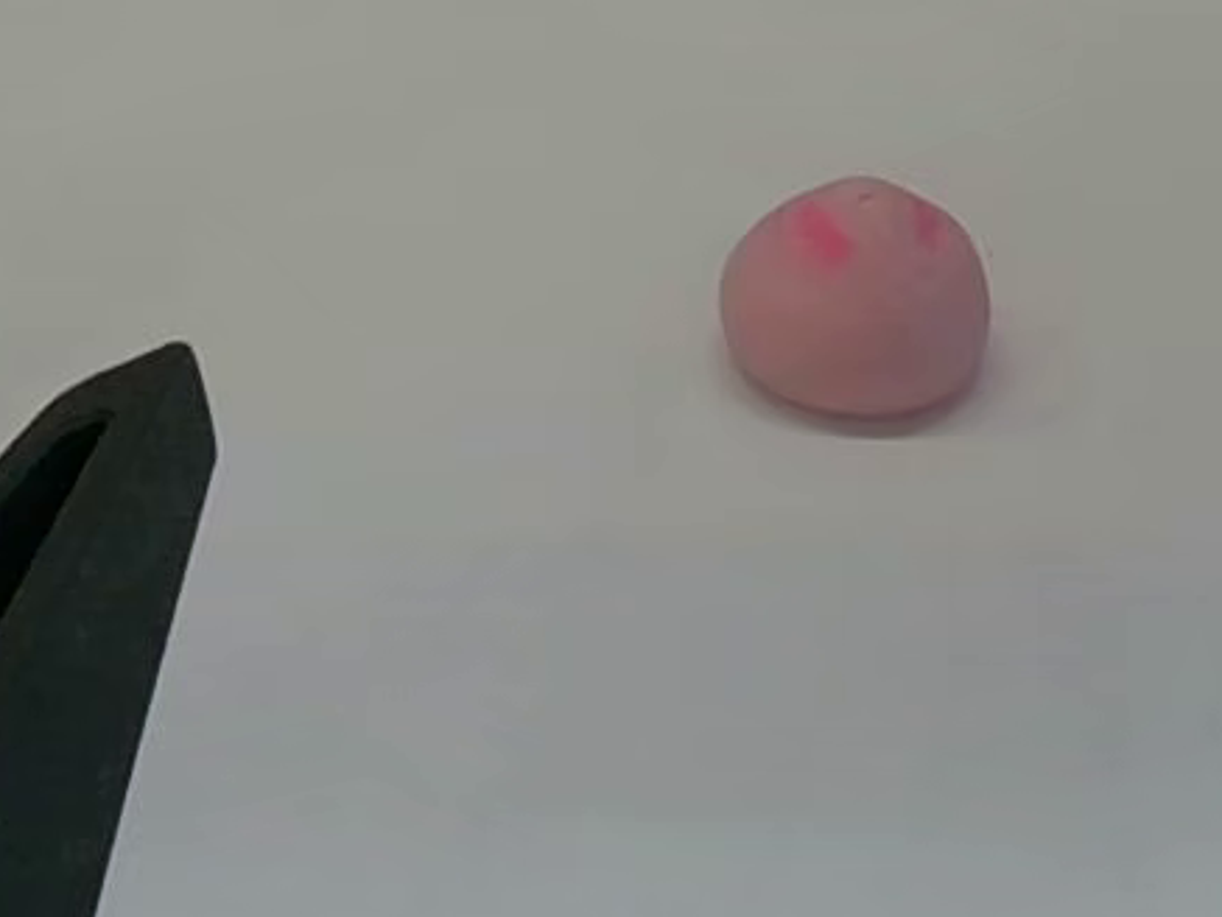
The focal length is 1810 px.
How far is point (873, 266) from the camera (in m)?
0.40
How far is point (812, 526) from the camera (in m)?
0.40
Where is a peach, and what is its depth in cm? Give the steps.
Location: (857, 297)
Opposite edges: (717, 304), (991, 304)
Size in the image = 991 - 717 = 274 px
Actual size ≈ 6.3 cm
Depth = focal length · actual size / size in the image = 1810 · 6.3 / 274 = 41.6 cm
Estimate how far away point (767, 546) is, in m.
0.39
